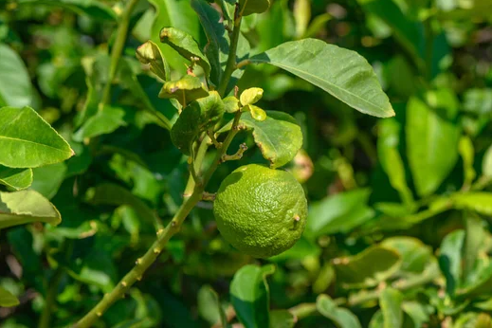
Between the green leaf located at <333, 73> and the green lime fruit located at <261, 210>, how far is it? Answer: 0.098 metres
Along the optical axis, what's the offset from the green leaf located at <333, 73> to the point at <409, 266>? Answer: 0.286 metres
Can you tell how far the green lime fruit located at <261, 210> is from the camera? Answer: 0.609 metres
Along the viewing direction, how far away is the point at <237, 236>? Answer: 0.615 metres
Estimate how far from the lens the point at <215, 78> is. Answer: 0.647 metres
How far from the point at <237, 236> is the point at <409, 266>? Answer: 0.346 metres
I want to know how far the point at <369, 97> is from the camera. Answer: 0.633 metres
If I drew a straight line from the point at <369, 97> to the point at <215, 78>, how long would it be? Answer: 0.097 metres
